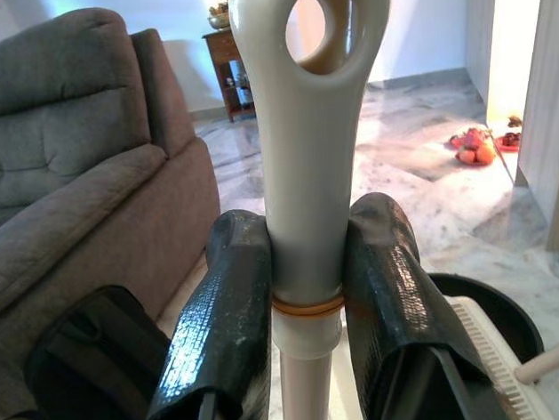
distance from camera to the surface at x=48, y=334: 79 centimeters
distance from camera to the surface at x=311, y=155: 7 centimeters
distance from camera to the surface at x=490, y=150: 153 centimeters
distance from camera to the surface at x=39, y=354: 78 centimeters
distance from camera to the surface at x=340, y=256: 9 centimeters
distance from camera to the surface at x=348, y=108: 7 centimeters
